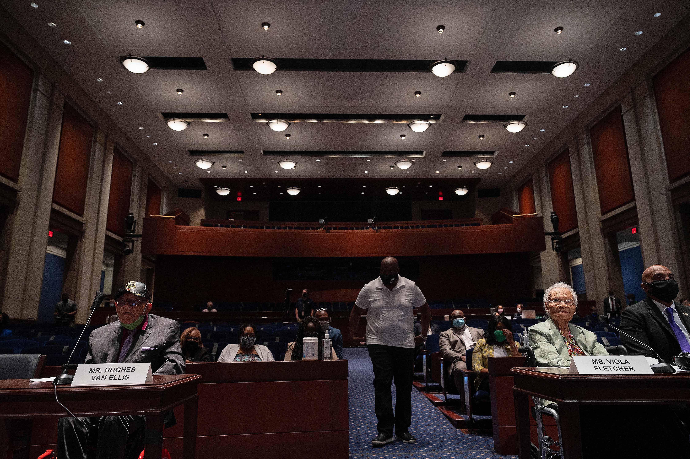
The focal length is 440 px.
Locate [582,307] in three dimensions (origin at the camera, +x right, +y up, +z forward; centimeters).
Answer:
(653, -216, 1206)

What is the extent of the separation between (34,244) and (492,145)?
44.3 ft

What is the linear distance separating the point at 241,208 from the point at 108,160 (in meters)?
8.18

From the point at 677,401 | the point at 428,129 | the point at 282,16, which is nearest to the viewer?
the point at 677,401

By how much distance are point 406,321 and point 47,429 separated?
9.10 feet

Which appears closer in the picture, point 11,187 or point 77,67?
point 11,187

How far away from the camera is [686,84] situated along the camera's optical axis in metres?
8.94

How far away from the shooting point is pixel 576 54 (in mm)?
10258

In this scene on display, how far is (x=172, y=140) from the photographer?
14547mm

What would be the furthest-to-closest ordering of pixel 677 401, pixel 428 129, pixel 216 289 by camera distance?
pixel 216 289 > pixel 428 129 > pixel 677 401

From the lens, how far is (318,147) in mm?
15227

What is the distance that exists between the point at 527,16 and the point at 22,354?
9914 mm

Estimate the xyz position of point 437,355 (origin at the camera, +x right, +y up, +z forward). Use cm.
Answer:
(123, -167, 579)

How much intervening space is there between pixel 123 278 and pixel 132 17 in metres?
8.49

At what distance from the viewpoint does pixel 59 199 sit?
1067cm

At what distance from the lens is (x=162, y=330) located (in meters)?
2.37

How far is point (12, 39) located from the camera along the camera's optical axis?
881cm

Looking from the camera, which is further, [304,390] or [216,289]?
[216,289]

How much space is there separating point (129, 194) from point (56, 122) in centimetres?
466

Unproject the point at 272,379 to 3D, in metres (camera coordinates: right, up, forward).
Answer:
(-0.52, -1.09, 3.17)

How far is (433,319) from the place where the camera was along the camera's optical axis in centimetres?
1216

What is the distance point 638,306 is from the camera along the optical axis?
2.88 m

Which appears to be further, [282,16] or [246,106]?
[246,106]
